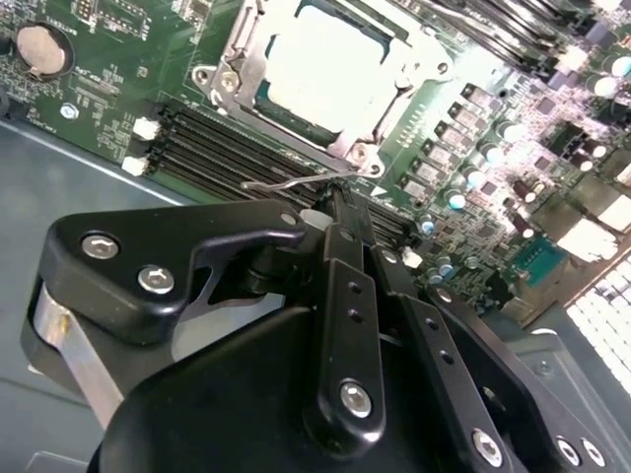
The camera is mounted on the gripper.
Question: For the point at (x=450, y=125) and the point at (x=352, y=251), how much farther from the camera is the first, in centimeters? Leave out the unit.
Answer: 7.0

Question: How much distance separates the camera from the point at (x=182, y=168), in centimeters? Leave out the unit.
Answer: 20.2

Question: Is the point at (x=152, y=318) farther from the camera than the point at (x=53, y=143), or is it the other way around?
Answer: point at (x=53, y=143)

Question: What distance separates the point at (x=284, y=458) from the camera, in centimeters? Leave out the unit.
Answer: 5.8

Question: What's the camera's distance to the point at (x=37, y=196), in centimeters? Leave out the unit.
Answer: 19.0

